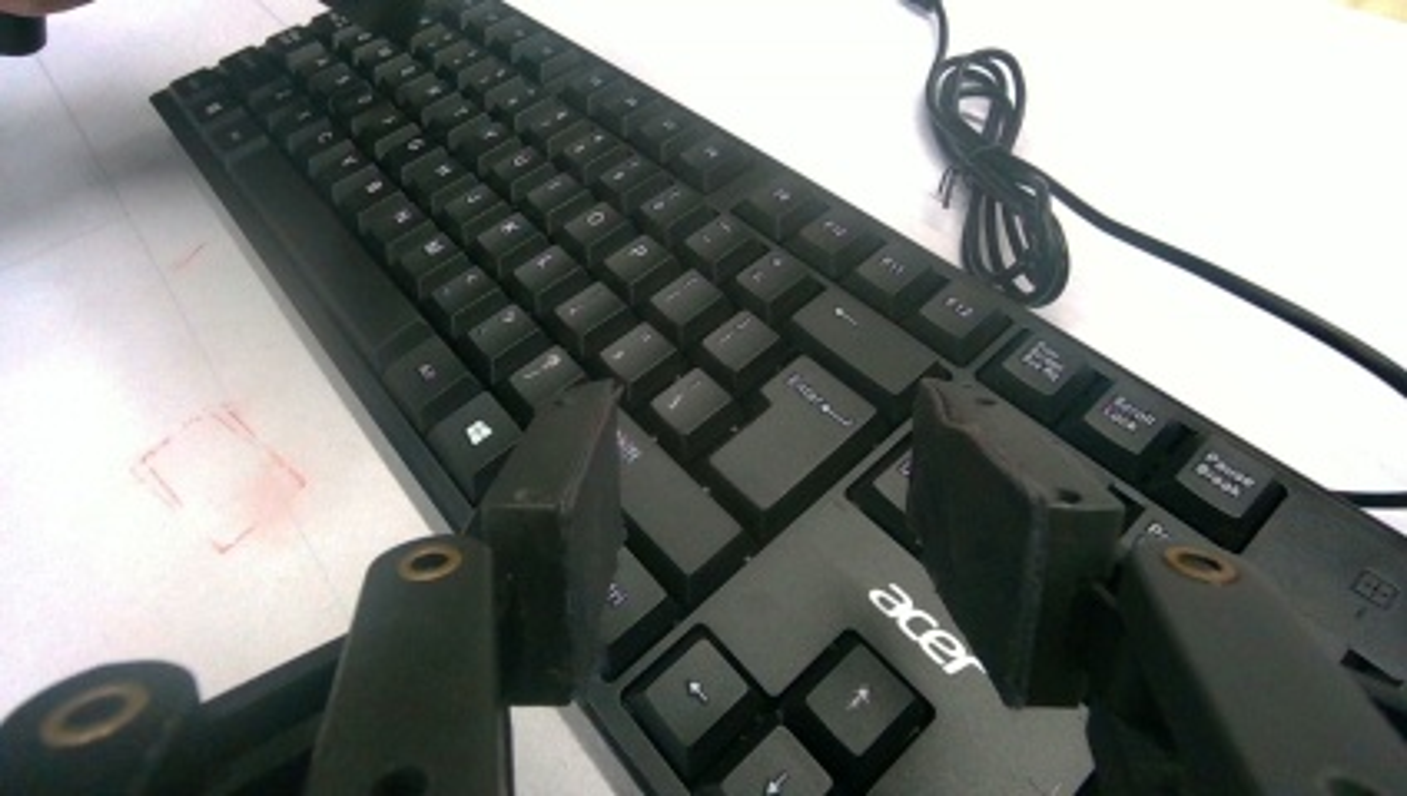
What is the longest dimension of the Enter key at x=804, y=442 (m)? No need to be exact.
0.04 m
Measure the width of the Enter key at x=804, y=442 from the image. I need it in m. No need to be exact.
0.02 m
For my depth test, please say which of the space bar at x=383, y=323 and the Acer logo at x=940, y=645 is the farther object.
the space bar
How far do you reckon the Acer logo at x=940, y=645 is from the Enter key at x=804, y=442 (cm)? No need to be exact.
4 cm
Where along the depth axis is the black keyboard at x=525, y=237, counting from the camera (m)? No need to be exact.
0.19 m
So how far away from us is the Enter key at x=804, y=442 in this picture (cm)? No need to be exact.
14 cm
